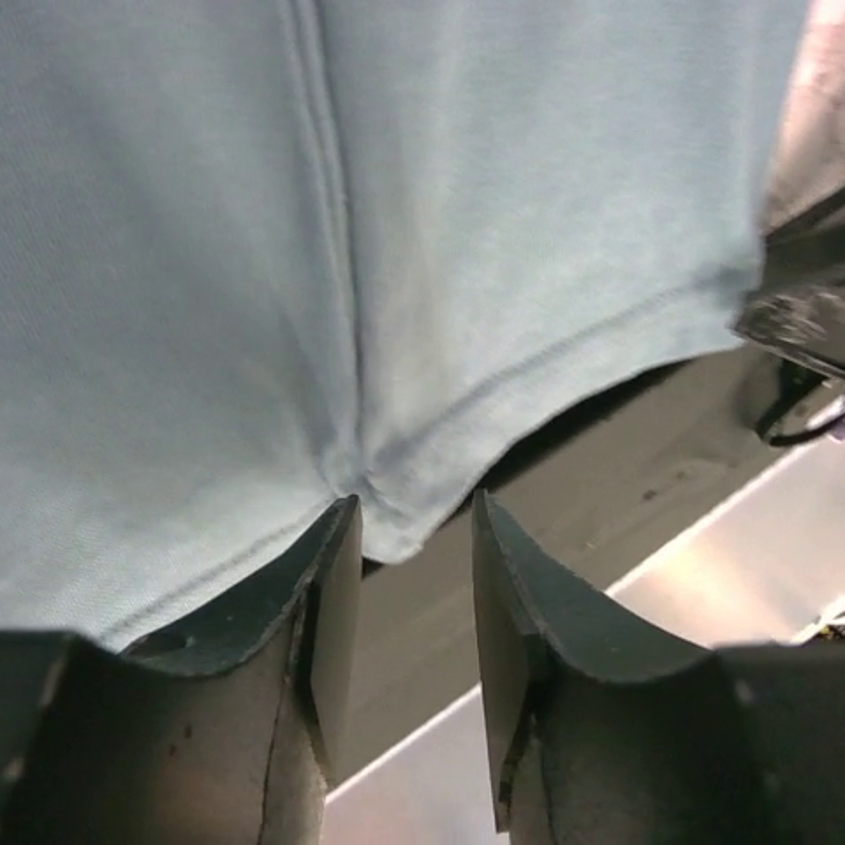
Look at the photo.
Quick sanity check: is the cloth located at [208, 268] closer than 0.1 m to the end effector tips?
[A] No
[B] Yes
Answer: B
